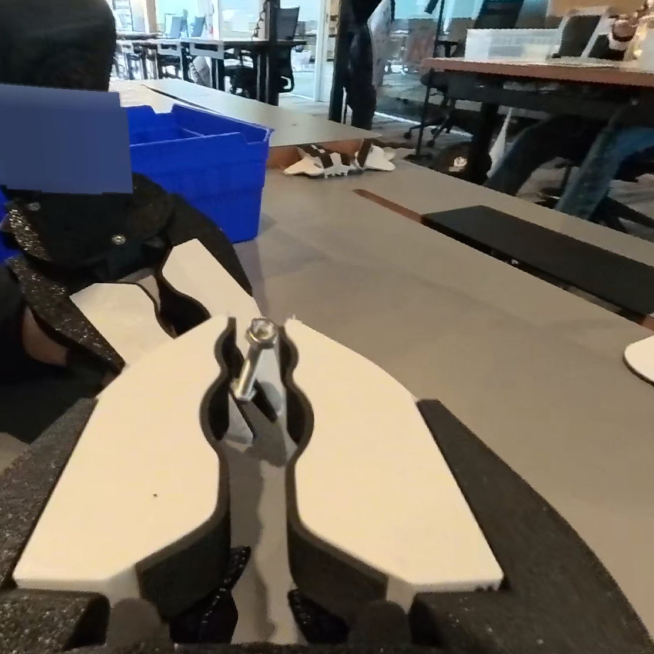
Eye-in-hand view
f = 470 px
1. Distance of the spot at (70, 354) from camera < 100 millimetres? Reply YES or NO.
NO
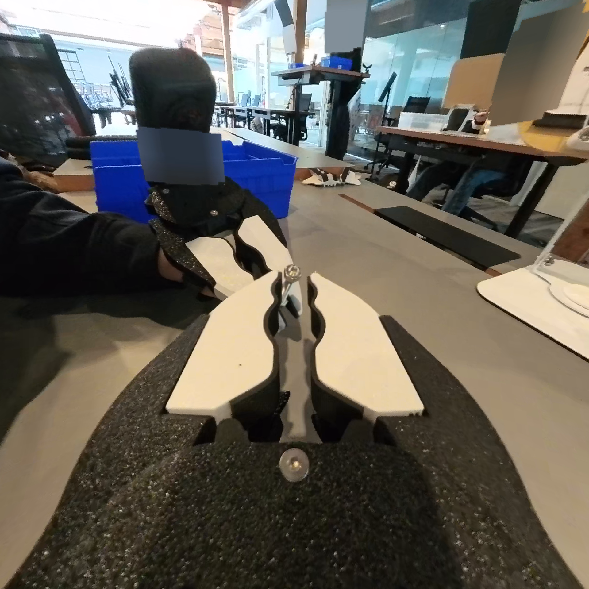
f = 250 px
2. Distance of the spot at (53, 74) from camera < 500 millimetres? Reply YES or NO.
NO
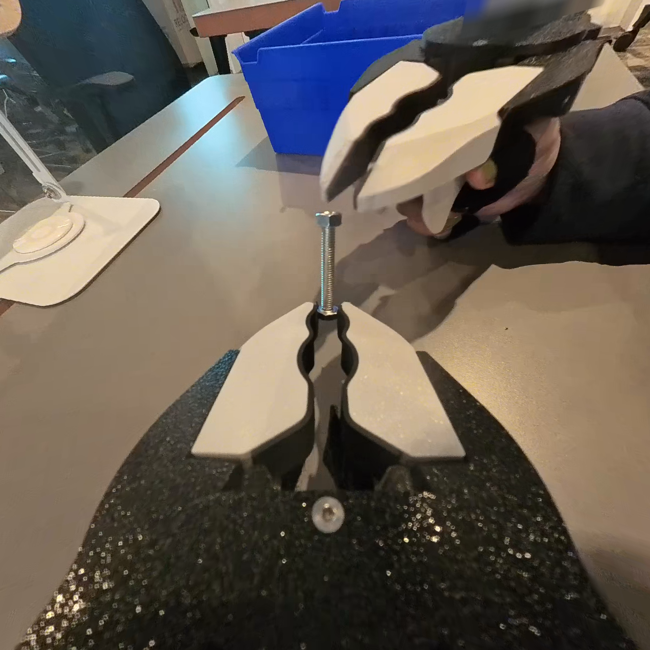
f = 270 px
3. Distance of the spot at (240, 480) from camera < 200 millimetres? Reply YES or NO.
YES
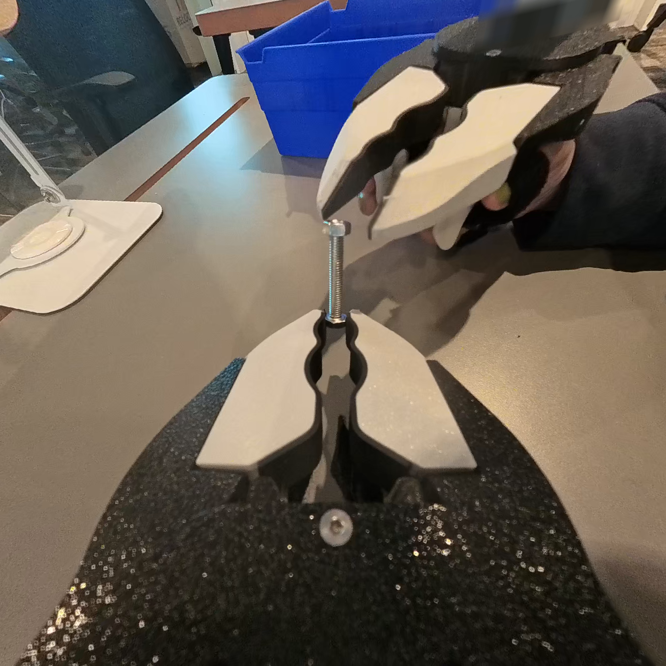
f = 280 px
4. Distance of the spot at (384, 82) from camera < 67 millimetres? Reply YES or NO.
NO
